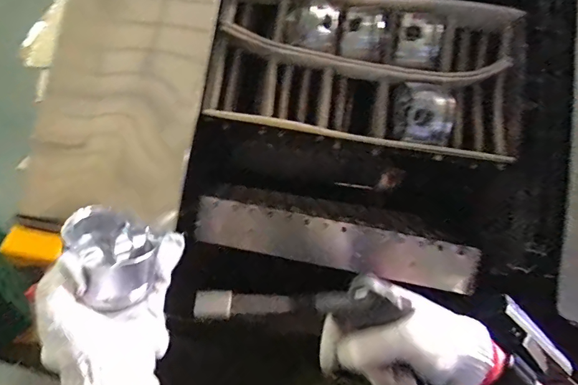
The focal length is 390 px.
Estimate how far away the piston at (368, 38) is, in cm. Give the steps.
Opposite edges: (365, 7), (365, 60)
True size ≈ 7.8 cm
Size in the image = 60 - 7 = 53 px
Distance from the camera = focal length · true size / size in the image = 390 · 7.8 / 53 = 57.4 cm
